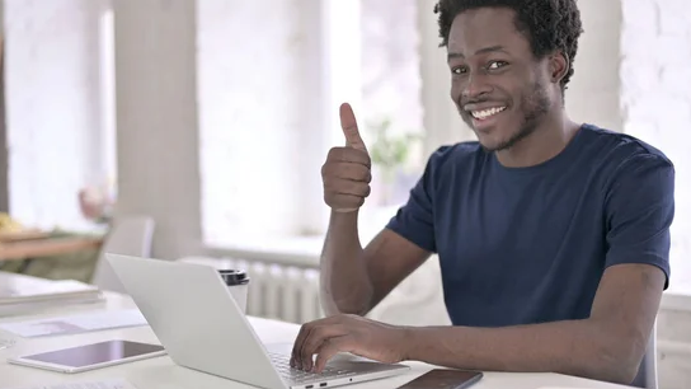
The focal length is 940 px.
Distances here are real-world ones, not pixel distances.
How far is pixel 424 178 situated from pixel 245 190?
1.53m

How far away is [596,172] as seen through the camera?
1510mm

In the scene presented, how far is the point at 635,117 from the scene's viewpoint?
2.00 meters

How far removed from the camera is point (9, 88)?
4.41 metres

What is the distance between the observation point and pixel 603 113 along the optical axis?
6.64 feet

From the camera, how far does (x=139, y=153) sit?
11.5 feet

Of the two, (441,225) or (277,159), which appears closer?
(441,225)

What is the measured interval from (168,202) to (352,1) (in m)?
0.97

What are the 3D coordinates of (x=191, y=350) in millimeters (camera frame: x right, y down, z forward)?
(-201, 203, 1218)

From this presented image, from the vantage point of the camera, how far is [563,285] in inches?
60.4

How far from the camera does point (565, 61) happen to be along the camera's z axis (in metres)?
1.60

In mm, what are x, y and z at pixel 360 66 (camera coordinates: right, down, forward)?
(50, -435, 3187)

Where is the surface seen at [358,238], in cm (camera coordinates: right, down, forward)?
(2, 8, 174)

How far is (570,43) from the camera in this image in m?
1.61

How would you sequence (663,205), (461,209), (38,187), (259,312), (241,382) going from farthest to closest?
(38,187) > (259,312) > (461,209) > (663,205) > (241,382)

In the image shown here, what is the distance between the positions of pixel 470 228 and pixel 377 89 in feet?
4.60

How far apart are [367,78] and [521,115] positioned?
156 centimetres

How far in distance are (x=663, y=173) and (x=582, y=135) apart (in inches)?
7.3

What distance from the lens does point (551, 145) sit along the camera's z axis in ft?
5.24

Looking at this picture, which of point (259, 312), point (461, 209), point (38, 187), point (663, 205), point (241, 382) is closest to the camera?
point (241, 382)

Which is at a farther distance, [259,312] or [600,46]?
[259,312]

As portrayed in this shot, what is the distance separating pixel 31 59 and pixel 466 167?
3269mm
